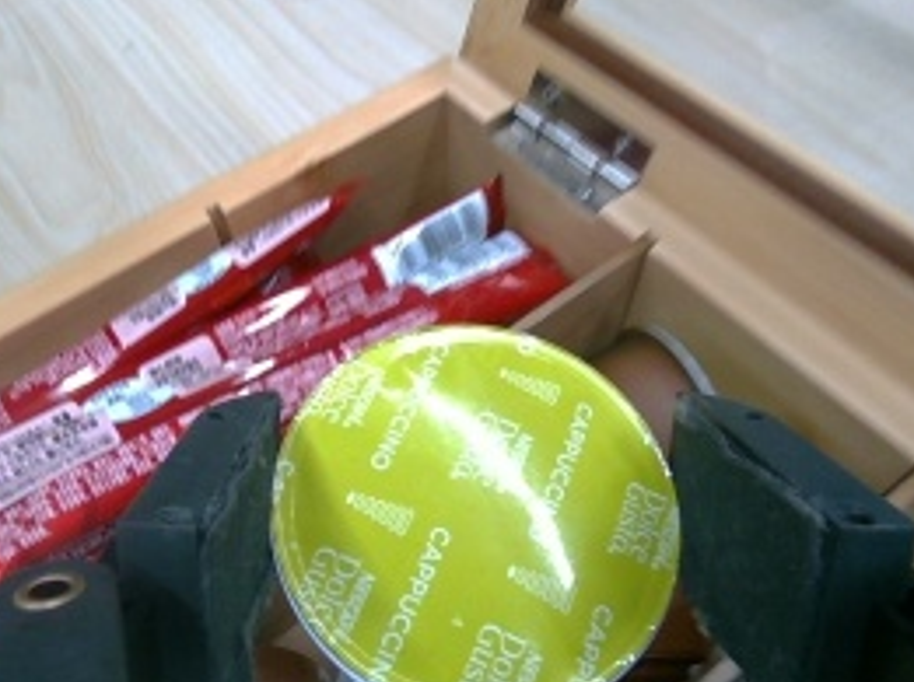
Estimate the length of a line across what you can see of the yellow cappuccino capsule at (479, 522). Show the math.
True span ≈ 4.5 cm
Endpoints: (274, 522), (677, 522)
Span in pixels = 677 - 274 = 403 px
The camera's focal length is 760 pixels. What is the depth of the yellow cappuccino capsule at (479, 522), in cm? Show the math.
Distance from the camera = focal length × true span / span in pixels = 760 × 4.5 / 403 = 8.5 cm
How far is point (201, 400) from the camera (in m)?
0.15
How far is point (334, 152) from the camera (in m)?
0.18
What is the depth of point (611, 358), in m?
0.17
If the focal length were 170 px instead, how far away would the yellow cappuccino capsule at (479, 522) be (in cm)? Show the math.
Distance from the camera = focal length × true span / span in pixels = 170 × 4.5 / 403 = 1.9 cm
